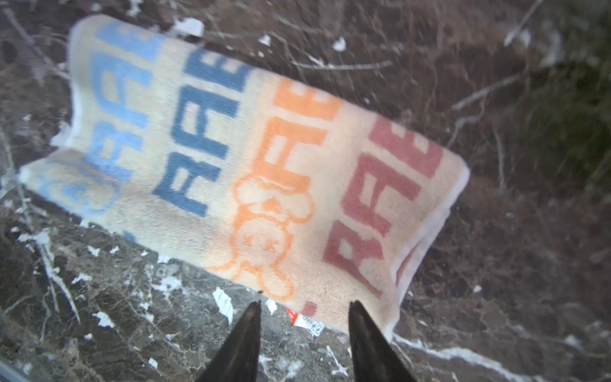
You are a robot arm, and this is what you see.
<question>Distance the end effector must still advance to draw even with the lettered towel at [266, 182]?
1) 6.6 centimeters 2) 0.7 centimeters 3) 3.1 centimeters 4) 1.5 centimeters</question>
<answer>1</answer>
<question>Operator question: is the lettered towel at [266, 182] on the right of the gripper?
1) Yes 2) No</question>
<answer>2</answer>
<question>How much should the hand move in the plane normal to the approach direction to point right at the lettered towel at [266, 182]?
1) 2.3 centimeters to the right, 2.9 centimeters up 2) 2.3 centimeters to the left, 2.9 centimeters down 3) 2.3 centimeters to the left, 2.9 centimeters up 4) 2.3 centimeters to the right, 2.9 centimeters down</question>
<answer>3</answer>
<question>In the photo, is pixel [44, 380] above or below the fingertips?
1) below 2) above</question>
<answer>1</answer>
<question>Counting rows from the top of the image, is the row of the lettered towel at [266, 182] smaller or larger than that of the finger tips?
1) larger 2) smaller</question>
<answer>2</answer>
